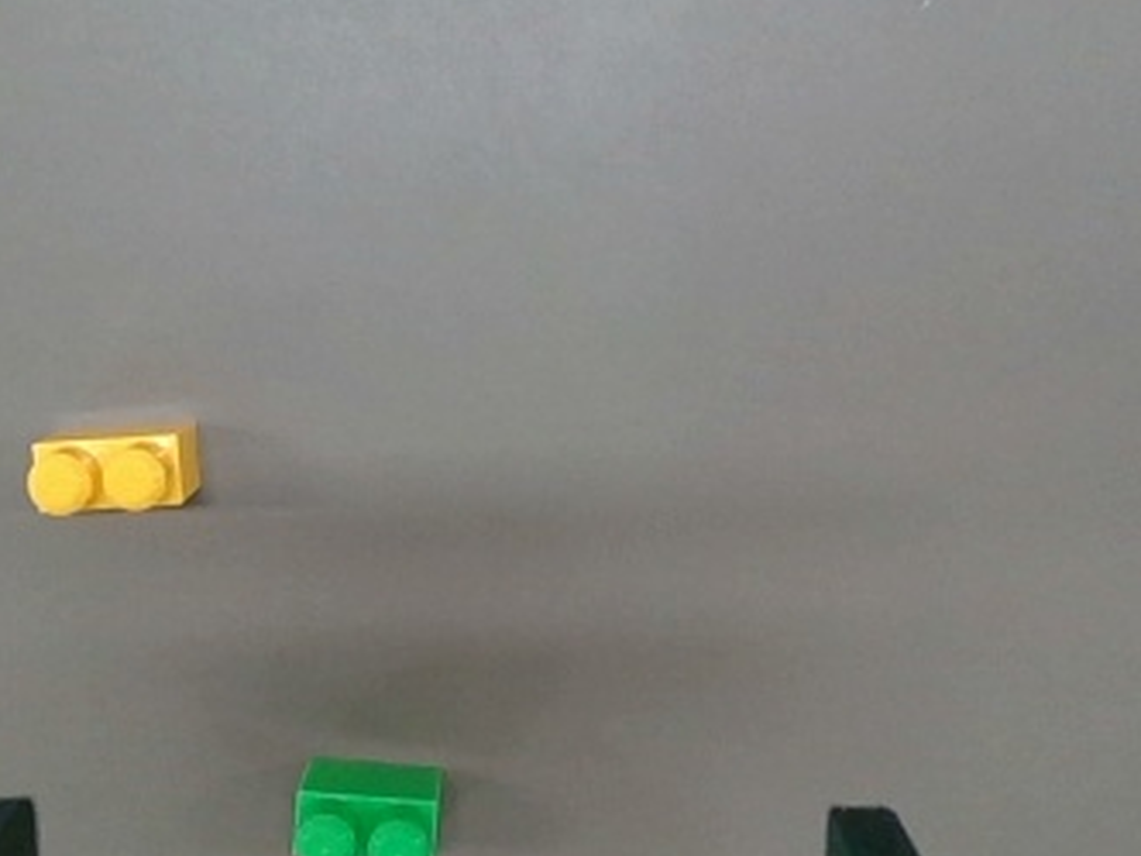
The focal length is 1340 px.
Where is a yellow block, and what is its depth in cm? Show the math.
Pixel: (135, 469)
Edge pixels: (27, 482), (198, 463)
Apparent span = √((198 - 27)² + (482 - 463)²) = 172 px
Physical span ≈ 7.0 cm
Distance from the camera = focal length × physical span / apparent span = 1340 × 7.0 / 172 = 54.5 cm
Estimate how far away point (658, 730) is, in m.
0.63
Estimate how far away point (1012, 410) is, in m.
0.62
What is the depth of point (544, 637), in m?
0.62
